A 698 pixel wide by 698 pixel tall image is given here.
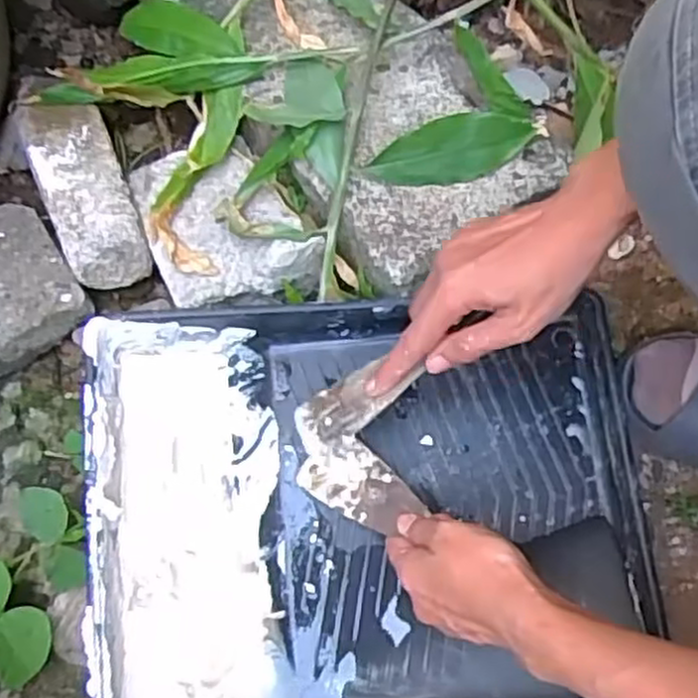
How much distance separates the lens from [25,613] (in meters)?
0.494

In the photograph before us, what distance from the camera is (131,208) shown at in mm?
587

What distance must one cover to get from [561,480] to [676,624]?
12.7 centimetres

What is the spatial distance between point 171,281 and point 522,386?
27.5 cm

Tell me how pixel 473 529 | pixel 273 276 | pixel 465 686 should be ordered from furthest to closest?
pixel 273 276, pixel 465 686, pixel 473 529

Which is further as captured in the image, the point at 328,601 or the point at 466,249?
the point at 328,601

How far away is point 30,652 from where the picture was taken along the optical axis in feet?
1.599

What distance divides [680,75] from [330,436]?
0.946 feet

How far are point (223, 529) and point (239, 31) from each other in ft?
1.274

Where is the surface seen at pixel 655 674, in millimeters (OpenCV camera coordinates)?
(126, 134, 307)

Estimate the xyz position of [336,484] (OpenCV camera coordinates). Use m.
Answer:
(-0.008, 0.092, 0.514)

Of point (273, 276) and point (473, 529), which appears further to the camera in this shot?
point (273, 276)

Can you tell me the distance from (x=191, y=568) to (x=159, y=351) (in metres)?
0.155

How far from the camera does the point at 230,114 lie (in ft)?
1.974

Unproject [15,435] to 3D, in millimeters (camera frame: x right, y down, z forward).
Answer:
(-259, 68, 593)

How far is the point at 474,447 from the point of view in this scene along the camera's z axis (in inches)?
21.04

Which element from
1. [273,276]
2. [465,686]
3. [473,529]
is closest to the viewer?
[473,529]

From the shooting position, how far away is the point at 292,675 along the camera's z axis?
48.6 centimetres

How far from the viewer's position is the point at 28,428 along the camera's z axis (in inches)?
23.56

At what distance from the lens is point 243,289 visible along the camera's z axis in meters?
0.577

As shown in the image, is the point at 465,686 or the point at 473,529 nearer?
the point at 473,529

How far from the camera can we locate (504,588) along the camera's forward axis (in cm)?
39.1

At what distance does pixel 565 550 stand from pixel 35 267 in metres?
0.450
